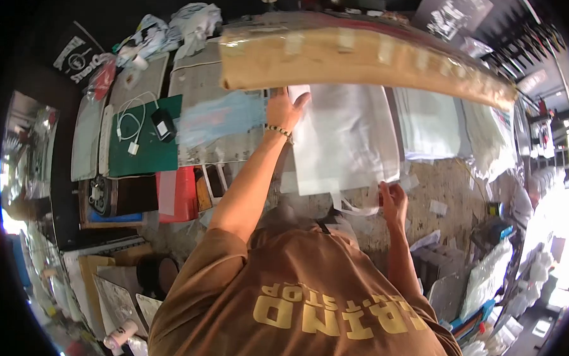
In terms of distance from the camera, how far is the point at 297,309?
0.626 feet

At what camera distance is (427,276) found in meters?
1.039

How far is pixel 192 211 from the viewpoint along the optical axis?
2.757 ft

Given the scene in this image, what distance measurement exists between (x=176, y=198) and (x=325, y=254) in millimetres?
747

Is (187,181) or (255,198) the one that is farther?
(187,181)

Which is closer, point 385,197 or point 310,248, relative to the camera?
point 310,248

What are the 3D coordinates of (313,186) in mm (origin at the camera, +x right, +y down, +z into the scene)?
(76, 21, 503)

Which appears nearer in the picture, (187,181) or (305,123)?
(305,123)

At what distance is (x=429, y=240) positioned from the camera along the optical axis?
1.271 metres

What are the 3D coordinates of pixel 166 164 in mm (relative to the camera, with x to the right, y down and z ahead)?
(-440, -47, 627)

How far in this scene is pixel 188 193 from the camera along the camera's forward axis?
0.836 meters

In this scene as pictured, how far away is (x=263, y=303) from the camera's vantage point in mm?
198

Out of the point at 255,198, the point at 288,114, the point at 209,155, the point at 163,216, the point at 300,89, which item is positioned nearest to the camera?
the point at 255,198

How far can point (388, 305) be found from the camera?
208 millimetres

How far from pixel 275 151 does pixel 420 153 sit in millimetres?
571

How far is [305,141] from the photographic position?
0.502 m

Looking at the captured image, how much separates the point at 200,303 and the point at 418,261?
1490mm

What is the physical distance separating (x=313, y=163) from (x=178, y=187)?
0.659 m

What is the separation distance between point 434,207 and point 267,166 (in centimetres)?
158.8

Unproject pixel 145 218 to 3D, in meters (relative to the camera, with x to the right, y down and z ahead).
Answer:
(-1.158, 0.329, 1.291)

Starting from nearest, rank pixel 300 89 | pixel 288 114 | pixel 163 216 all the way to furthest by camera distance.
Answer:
1. pixel 288 114
2. pixel 300 89
3. pixel 163 216

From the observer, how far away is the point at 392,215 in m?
0.425

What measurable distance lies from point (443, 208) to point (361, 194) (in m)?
1.389
